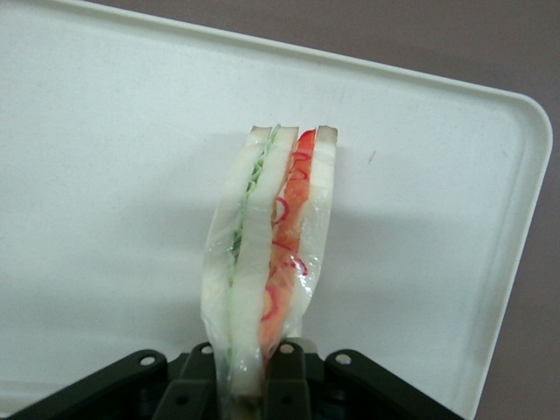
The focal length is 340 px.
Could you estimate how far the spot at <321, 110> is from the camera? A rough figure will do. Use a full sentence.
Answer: The spot at <321, 110> is at a depth of 9 in.
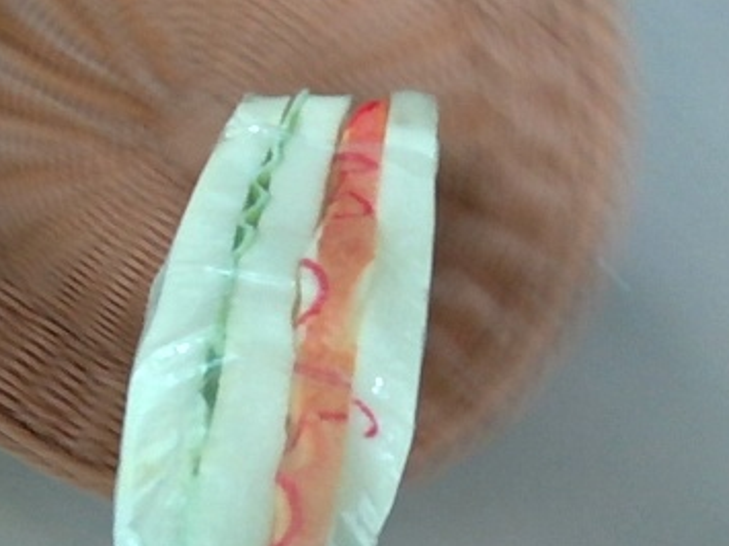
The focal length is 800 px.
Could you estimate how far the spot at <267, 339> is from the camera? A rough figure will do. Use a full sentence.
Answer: The spot at <267, 339> is at a depth of 5 in.
